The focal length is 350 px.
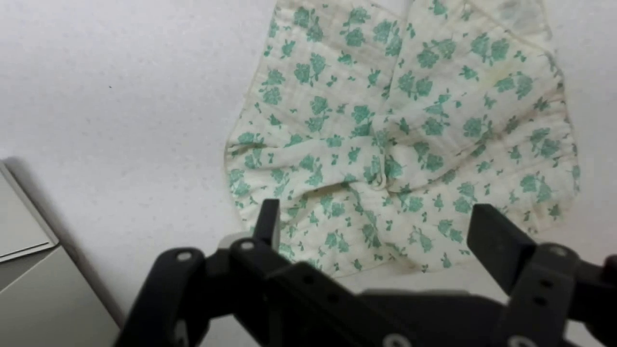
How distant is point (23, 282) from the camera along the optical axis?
302mm

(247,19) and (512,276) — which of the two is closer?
(512,276)

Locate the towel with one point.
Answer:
(333, 96)

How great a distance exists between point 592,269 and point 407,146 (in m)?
0.176

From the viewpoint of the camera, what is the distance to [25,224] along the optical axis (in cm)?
32.7

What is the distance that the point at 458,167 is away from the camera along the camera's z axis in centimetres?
29.3

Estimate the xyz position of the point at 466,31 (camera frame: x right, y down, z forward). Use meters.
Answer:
(0.109, -0.101, 0.248)

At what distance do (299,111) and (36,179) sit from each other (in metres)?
0.257

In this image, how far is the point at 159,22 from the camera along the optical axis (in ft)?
0.875

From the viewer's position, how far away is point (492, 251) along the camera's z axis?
141 millimetres

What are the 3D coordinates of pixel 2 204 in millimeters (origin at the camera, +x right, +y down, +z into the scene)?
(-280, 27, 322)

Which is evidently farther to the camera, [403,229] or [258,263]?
[403,229]

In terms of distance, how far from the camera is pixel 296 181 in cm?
30.5

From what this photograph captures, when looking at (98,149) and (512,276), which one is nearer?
(512,276)

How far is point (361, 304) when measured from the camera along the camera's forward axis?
3.21 inches

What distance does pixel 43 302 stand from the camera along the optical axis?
1.036 ft

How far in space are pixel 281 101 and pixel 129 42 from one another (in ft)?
0.412

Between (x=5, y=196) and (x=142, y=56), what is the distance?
0.186m
